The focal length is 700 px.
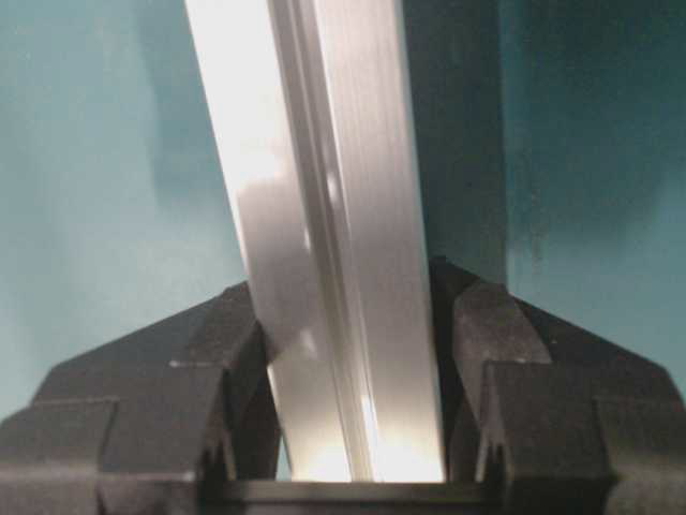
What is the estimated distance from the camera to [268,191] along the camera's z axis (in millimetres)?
108

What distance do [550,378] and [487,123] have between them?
8.2cm

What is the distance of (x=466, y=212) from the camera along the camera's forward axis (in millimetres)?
164

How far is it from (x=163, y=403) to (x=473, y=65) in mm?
102

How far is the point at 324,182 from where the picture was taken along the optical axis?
0.368 feet

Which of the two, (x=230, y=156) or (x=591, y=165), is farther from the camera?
(x=591, y=165)

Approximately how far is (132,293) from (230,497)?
110 mm

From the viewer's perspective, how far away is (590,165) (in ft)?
0.516

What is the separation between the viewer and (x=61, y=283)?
0.178 meters

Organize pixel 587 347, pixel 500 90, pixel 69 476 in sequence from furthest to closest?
pixel 500 90 → pixel 587 347 → pixel 69 476

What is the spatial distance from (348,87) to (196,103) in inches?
2.51

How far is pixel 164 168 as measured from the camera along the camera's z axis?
0.536ft

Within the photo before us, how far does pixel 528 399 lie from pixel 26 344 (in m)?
0.149

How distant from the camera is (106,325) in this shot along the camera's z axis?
7.18 inches

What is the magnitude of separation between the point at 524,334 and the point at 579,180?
0.070 meters

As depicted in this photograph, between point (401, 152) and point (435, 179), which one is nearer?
point (401, 152)

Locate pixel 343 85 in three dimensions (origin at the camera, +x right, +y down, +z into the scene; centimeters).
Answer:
(0.1, -2.7, 10.3)

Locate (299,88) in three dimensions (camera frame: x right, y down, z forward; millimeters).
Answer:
(-6, -27, 105)

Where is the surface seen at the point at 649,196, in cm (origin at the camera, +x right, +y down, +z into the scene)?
(7.1, -1.6, 16.0)

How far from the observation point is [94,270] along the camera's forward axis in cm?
17.6

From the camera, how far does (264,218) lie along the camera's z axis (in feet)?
0.361

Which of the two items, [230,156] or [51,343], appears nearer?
[230,156]

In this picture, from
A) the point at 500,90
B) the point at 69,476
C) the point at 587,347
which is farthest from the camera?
the point at 500,90
